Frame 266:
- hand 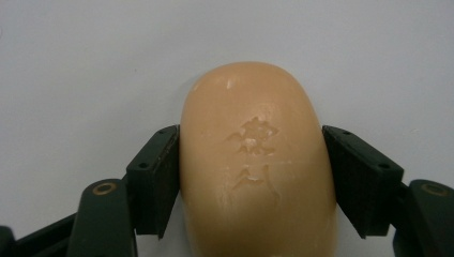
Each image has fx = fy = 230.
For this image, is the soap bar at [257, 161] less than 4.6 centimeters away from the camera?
no
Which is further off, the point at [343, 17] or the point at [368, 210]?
point at [343, 17]
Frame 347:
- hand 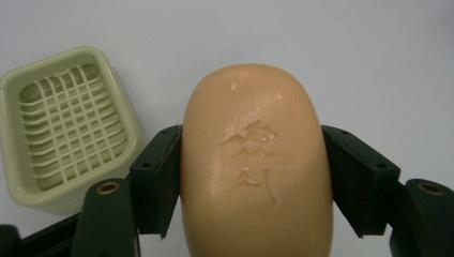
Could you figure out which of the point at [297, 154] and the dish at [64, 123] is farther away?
dish at [64, 123]
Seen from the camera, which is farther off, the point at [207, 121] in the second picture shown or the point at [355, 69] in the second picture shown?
point at [355, 69] in the second picture shown
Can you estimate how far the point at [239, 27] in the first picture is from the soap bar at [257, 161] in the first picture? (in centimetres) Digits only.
8.6
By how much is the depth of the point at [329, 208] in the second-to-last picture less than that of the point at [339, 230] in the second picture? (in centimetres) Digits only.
8.6
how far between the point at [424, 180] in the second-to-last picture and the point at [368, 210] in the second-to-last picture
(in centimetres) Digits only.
1.7
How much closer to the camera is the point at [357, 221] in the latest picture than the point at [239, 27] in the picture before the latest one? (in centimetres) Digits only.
5.7
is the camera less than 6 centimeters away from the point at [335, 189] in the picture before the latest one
no
